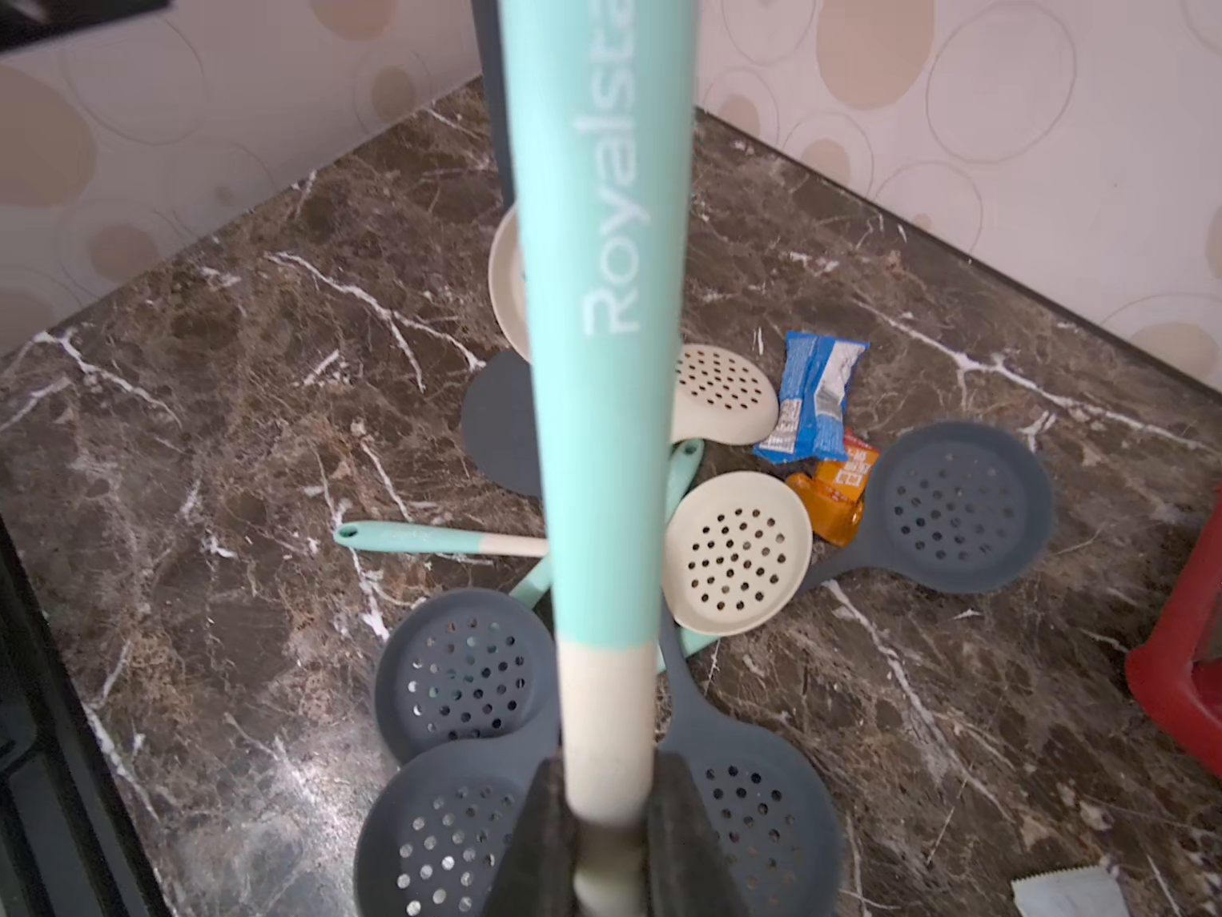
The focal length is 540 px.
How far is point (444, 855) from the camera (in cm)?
26.9
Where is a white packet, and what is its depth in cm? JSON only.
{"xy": [1071, 906], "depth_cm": 26.9}
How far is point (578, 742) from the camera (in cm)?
7.8
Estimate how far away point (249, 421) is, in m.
0.430
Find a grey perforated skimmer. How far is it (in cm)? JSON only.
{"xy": [958, 495], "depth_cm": 35.1}
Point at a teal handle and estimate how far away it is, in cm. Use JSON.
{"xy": [366, 535], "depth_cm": 37.1}
